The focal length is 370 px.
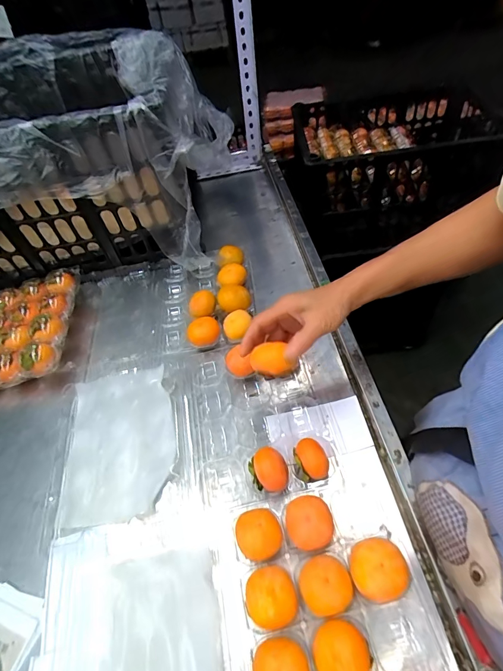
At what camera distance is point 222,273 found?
1.996 feet

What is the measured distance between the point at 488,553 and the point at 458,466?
67mm

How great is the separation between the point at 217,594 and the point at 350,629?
13.0 centimetres

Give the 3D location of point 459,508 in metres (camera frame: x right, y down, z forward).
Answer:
(0.173, 0.143, 0.308)

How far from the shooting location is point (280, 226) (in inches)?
28.83

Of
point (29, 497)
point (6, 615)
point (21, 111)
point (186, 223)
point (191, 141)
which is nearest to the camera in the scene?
point (6, 615)

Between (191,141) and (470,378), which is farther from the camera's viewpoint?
(191,141)

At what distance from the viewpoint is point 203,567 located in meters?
0.393

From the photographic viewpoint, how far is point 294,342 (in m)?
0.385

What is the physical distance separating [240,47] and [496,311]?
3.930ft

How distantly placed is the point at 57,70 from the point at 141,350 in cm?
56.7

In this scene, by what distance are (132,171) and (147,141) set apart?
0.055m

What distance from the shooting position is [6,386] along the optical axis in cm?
55.4

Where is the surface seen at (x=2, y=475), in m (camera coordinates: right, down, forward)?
(-0.330, 0.185, 0.494)

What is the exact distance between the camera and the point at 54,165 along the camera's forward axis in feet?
1.666

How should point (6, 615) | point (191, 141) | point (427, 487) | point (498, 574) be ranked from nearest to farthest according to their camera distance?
point (498, 574)
point (427, 487)
point (6, 615)
point (191, 141)

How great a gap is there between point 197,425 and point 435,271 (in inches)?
13.67

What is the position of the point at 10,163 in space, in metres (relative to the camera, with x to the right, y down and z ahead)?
(-0.323, -0.230, 0.487)

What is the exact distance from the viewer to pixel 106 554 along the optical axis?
41.6 cm

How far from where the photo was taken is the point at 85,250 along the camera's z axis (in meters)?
0.674

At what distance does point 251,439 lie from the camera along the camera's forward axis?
483 mm

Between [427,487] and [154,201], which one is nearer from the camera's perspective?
[427,487]

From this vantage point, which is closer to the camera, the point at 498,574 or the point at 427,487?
the point at 498,574
